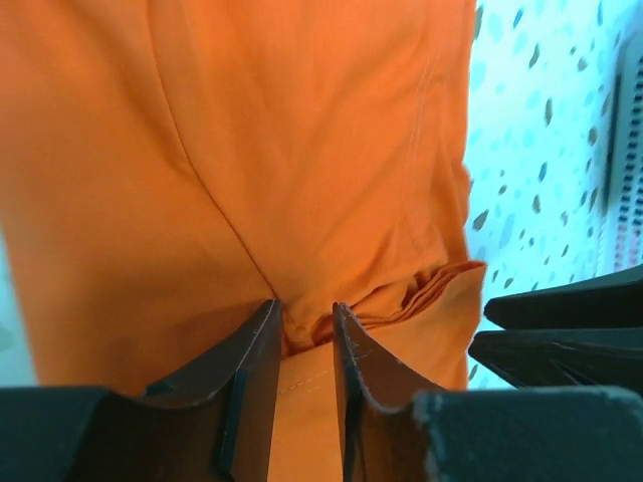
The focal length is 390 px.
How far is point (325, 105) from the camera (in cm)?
15.3
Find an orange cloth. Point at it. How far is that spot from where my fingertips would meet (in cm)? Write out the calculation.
Where the fingertips would meet: pixel (306, 309), depth ≈ 14.8 cm
Orange cloth: pixel (211, 158), depth ≈ 12.9 cm
Ahead = object depth - fingertip depth = 12.9 - 14.8 = -1.9 cm
Right of the fingertips ≈ -3.0 cm
Down from the fingertips ≈ -5.3 cm
Total distance = √(ahead² + right² + down²) = √((-1.9)² + (-3.0)² + (-5.3)²) = 6.4 cm
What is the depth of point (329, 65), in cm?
15.0
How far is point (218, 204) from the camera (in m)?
0.135
